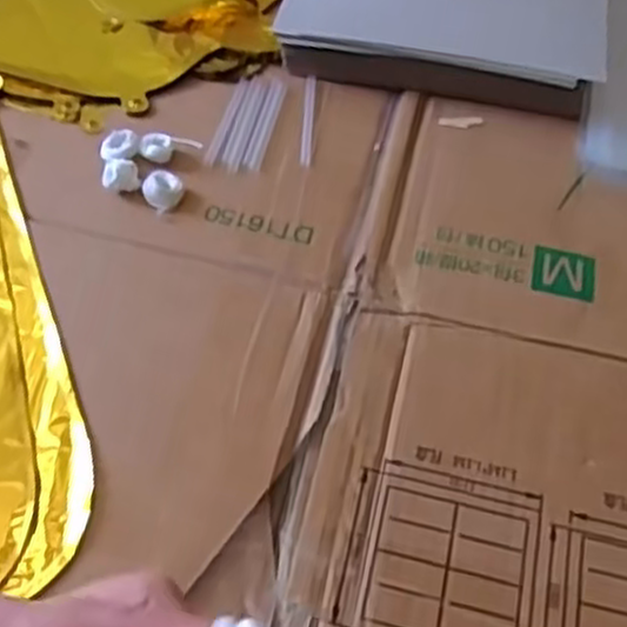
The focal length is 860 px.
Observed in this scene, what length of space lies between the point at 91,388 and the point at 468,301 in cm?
20.3

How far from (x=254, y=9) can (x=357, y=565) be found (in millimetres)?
405

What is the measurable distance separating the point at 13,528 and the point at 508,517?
0.223 meters

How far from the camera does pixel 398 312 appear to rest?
466 mm

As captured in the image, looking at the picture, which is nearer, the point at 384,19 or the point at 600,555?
the point at 600,555

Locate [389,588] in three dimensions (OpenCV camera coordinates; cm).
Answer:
(3.3, 12.0, 38.1)

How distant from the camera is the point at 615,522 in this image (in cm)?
40.4

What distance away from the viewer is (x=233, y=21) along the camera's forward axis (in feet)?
1.983

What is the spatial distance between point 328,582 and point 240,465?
0.069 meters

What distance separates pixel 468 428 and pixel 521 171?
186 mm

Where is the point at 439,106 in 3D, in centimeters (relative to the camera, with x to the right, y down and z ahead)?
(8.2, -13.5, 56.4)

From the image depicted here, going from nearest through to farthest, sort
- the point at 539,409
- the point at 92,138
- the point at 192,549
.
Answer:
the point at 192,549
the point at 539,409
the point at 92,138

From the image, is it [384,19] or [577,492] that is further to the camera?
[384,19]

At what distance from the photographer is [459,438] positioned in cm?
42.3

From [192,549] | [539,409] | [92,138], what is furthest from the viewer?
[92,138]

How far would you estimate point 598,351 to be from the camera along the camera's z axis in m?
0.456

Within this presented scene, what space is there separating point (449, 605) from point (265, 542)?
8.5 cm

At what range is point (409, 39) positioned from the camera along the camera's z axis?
573mm

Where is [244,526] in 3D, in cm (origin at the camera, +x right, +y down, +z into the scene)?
(-3.2, 9.7, 39.5)

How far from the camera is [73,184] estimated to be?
51.1cm

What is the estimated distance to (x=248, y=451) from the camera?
1.363 ft

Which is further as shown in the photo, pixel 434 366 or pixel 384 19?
pixel 384 19

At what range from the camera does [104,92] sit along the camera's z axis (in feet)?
1.823
